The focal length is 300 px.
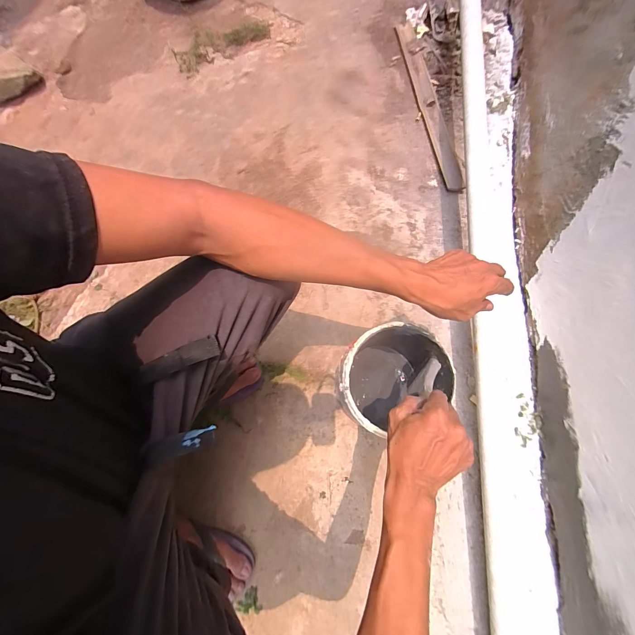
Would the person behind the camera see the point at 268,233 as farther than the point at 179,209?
Yes

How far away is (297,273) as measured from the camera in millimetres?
300

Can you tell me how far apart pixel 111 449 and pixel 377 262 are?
1.045ft

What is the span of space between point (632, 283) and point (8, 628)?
0.698 meters

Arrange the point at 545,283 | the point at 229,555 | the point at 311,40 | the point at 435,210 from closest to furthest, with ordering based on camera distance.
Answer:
the point at 229,555, the point at 545,283, the point at 435,210, the point at 311,40

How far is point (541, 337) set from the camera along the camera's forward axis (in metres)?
0.602

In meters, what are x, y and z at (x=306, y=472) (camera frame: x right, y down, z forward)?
(-0.021, 0.302, 0.577)

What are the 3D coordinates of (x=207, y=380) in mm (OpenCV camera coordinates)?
(-131, 74, 352)

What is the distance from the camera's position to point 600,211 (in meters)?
0.497

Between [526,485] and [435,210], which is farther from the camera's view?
[435,210]

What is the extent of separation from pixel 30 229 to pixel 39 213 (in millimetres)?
12

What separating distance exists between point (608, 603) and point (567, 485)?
0.509 ft

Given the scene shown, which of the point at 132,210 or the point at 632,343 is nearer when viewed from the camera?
the point at 132,210

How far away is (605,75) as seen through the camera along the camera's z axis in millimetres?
506

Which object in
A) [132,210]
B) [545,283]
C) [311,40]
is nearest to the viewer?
[132,210]

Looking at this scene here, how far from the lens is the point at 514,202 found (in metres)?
0.743

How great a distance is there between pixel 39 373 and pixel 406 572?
0.339 meters

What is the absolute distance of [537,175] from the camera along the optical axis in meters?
0.662

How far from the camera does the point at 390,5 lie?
36.02 inches

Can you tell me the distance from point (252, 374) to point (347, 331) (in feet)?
0.734

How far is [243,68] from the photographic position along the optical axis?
857 mm

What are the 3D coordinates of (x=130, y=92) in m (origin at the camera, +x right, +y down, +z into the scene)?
(-0.539, -0.649, 0.854)

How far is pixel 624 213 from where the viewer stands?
45.3cm
